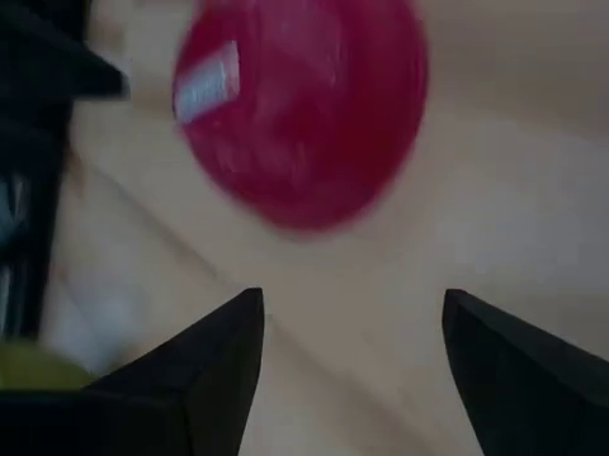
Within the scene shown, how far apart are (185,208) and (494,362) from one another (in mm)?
209

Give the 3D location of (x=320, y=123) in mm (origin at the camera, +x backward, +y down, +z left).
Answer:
(-131, -33, -5)

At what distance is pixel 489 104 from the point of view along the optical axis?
0.415 ft

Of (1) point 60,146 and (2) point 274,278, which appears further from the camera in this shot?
(1) point 60,146

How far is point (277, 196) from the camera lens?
0.482 ft

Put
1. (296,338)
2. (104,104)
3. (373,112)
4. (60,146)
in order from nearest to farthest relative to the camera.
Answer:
(373,112) → (296,338) → (104,104) → (60,146)

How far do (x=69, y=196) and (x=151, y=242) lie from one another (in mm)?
184

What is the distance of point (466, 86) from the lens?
13.2cm

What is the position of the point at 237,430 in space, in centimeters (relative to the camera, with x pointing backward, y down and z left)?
(-8.2, 4.0, 1.3)

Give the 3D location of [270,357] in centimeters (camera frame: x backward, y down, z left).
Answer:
(-19.5, 6.1, 1.6)

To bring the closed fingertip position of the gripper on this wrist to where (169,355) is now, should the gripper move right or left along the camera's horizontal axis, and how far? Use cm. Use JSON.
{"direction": "left", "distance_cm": 3.6}

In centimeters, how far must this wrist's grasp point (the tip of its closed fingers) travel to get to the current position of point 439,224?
4.7

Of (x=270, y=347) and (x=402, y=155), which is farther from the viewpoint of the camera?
(x=270, y=347)

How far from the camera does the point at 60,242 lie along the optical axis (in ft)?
1.396

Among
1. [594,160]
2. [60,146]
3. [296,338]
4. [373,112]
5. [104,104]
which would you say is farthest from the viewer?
[60,146]

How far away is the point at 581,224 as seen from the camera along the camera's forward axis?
108mm

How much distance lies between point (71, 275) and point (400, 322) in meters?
0.361

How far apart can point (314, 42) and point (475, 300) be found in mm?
89

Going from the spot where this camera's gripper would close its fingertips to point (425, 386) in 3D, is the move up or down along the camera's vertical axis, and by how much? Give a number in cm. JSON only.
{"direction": "down", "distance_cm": 3.5}

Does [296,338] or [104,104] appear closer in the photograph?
[296,338]

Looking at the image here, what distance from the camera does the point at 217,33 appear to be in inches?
5.61

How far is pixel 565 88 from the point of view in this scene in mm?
112

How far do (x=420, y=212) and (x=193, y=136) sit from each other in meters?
0.086

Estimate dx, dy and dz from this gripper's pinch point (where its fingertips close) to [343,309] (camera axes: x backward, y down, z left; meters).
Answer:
(-0.057, 0.014, -0.002)

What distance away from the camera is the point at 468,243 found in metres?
0.130

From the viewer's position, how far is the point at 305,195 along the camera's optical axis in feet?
0.476

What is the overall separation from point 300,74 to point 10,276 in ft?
1.587
